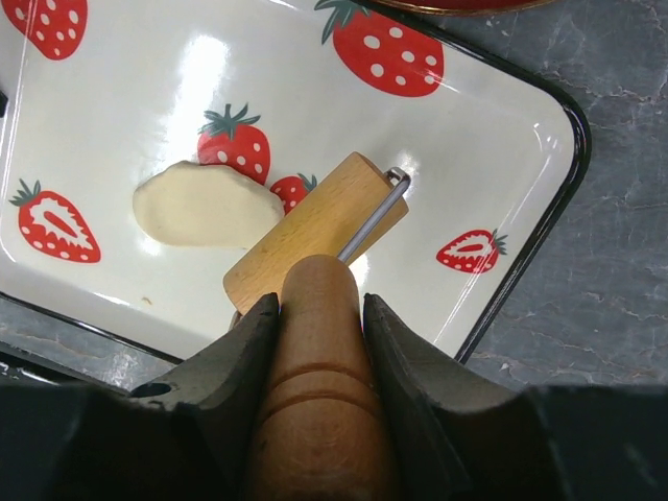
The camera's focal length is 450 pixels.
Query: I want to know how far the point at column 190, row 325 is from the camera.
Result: About 12.9 inches.
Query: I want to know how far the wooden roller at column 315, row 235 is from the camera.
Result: About 8.8 inches.
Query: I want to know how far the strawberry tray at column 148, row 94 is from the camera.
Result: About 10.7 inches.
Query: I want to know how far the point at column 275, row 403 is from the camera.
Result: About 3.9 inches.
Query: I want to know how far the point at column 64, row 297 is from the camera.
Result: About 12.6 inches.
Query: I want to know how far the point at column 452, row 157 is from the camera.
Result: About 11.0 inches.
